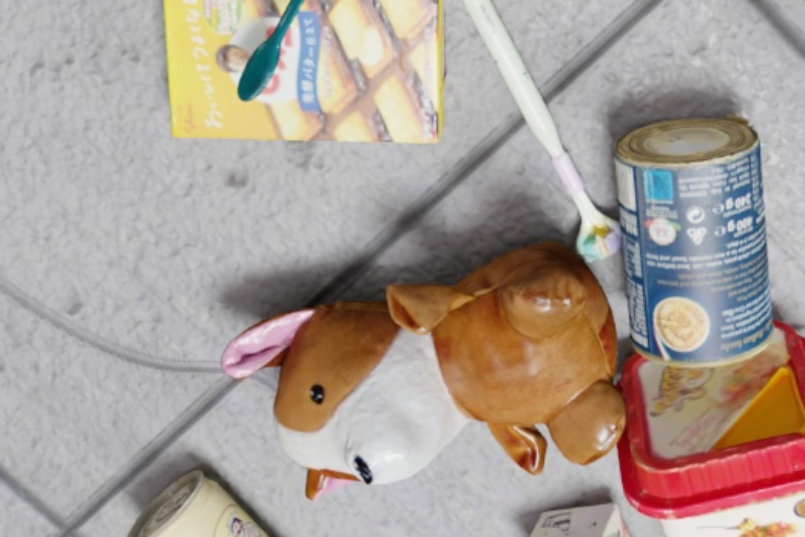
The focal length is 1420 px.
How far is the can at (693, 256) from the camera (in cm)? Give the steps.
Edges: (684, 118), (701, 365)
Physical span ~ 12.7 cm
Apparent span = sqrt((701 - 684)**2 + (365 - 118)**2) = 248 px
Depth = focal length * physical span / apparent span = 1420 * 12.7 / 248 = 72.7 cm
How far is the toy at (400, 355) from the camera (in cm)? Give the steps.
Edges: (278, 433), (616, 339)
Physical span ~ 18.2 cm
Apparent span = sqrt((616 - 278)**2 + (433 - 339)**2) = 351 px
Depth = focal length * physical span / apparent span = 1420 * 18.2 / 351 = 73.6 cm
